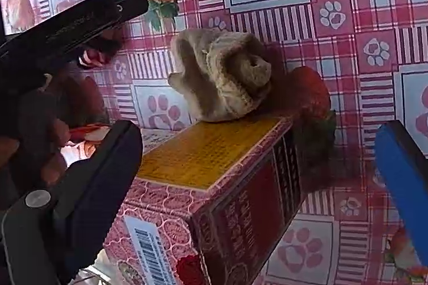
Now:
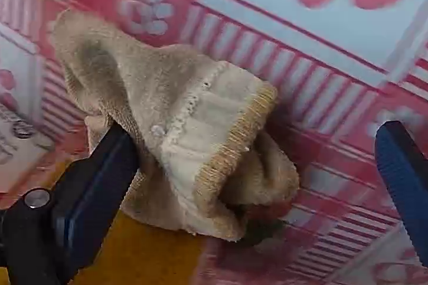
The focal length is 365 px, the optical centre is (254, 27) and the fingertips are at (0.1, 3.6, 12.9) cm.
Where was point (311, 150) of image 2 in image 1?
[310, 50]
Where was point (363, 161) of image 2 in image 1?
[335, 42]
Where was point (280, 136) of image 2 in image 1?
[283, 52]
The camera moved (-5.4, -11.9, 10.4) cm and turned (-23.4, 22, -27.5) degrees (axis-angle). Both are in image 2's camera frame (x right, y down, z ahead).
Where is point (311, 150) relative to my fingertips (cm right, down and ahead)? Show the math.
Match in image 1: (310, 50)
Lens distortion: small
With the camera's turn undone = (310, 50) rotated by (23.4, -22, 27.5) degrees = (190, -111)
Shift in y = -111 - 150 = -261 px
Pixels from centre = -111 - 27 = -138 px
Depth = (focal length × move down - pixels from centre × move ahead) / shift = (365 × (-11.9) - (-138) × 10.4) / (-261) = (-4343.5 - (-1435.2)) / (-261) = -2908.3 / (-261) = 11.1 cm
Right of the camera ≈ 1.8 cm
Down from the camera ≈ 3.9 cm
Offset = (right, down, depth) - fingertips = (1.8, 3.9, 11.1) - (0.1, 3.6, 12.9) = (1.7, 0.3, -1.8) cm
Between the fingers? yes
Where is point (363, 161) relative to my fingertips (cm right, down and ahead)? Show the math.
Match in image 1: (335, 42)
Lens distortion: noticeable, but triangulation still works here
With the camera's turn undone = (335, 42) rotated by (23.4, -22, 27.5) degrees = (218, -105)
Shift in y = -105 - 161 = -266 px
Pixels from centre = -105 - 27 = -132 px
Depth = (focal length × move down - pixels from centre × move ahead) / shift = (365 × (-11.9) - (-132) × 10.4) / (-266) = (-4343.5 - (-1372.8)) / (-266) = -2970.7 / (-266) = 11.2 cm
Right of the camera ≈ 3.6 cm
Down from the camera ≈ 4.5 cm
Offset = (right, down, depth) - fingertips = (3.6, 4.5, 11.2) - (0.1, 3.6, 12.9) = (3.5, 0.9, -1.7) cm
Between the fingers? maybe
